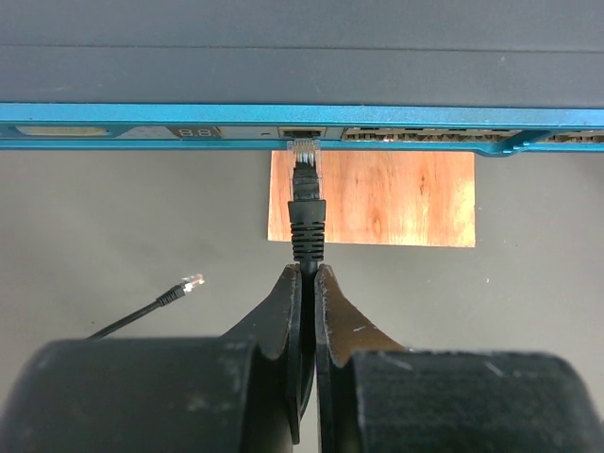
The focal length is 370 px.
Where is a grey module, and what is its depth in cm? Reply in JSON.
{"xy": [389, 52], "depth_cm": 10.2}
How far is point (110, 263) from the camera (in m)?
0.381
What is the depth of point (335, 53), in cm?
10.1
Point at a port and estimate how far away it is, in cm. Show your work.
Location: (300, 134)
Edge pixels: (278, 132), (325, 132)
Size in pixels = 325 - 278 = 47 px
Actual size: about 1.6 cm
Depth = focal length * actual size / size in pixels = 370 * 1.6 / 47 = 12.6 cm
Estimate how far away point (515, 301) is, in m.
0.405
